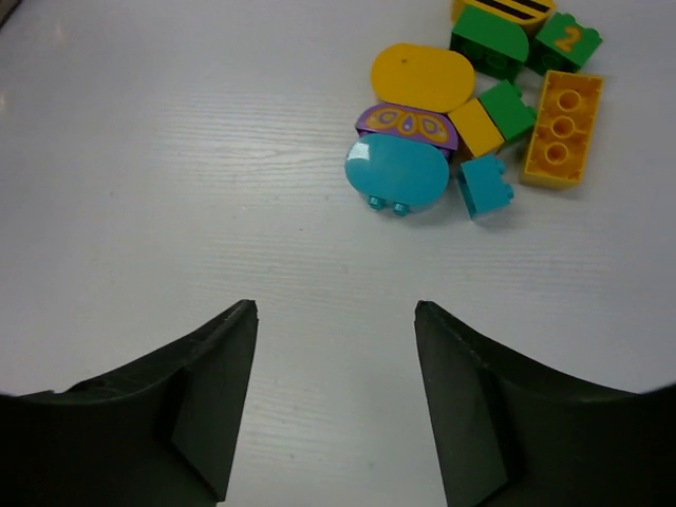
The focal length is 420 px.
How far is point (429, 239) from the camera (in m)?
0.27
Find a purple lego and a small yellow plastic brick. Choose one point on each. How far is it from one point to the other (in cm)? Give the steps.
Purple lego: pixel (395, 120), depth ~ 24.9 cm
Small yellow plastic brick: pixel (571, 95), depth ~ 24.0 cm
Gap in the image plane ~ 10.3 cm
Depth gap = 24.9 - 24.0 = 0.9 cm
Straight-line distance = sqrt(gap in the image plane**2 + depth gap**2) = sqrt(10.3**2 + 0.9**2) = 10.3 cm
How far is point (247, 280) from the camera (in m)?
0.30
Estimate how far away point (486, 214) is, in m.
0.27
